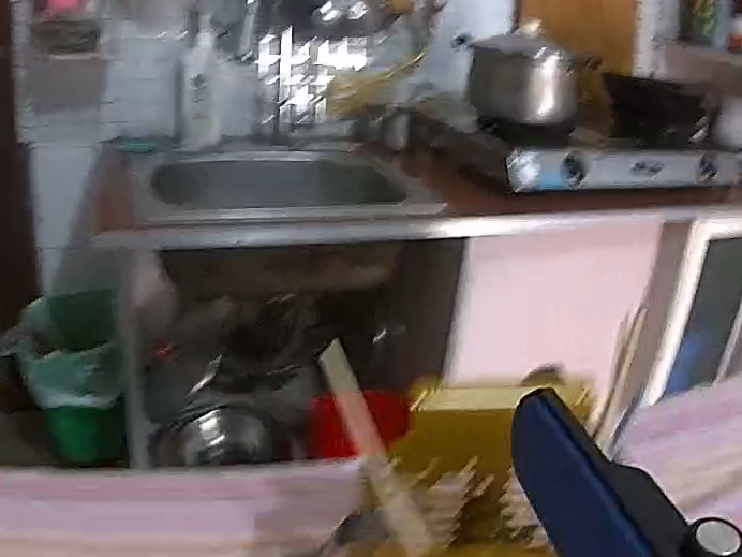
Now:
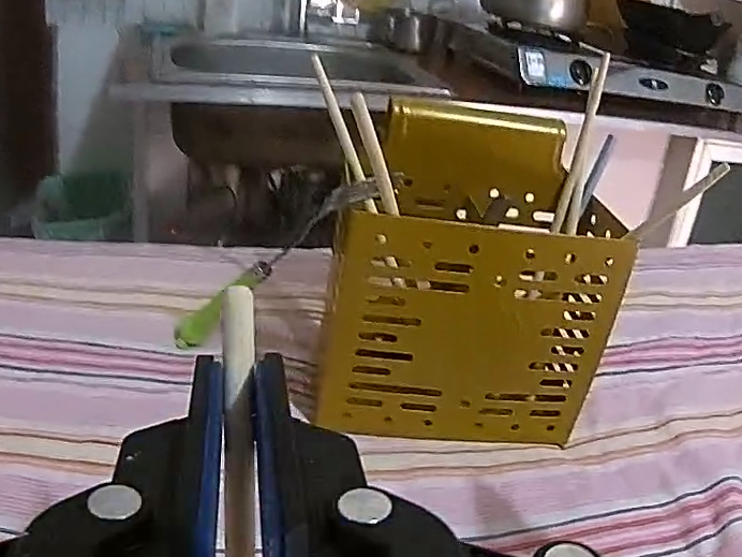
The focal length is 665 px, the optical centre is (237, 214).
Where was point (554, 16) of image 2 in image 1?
[544, 112]
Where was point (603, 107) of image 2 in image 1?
[596, 204]
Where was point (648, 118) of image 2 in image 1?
[642, 206]
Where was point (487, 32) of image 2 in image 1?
[475, 133]
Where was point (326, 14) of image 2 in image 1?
[307, 118]
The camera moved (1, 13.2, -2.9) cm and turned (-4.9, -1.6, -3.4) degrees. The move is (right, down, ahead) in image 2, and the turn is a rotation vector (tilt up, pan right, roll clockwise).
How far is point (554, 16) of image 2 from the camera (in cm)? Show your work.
In image 1: (544, 112)
Lens distortion: too large to triangulate
Depth ≈ 119.3 cm
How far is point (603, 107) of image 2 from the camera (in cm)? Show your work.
In image 1: (596, 204)
Lens distortion: too large to triangulate
Depth ≈ 113.8 cm
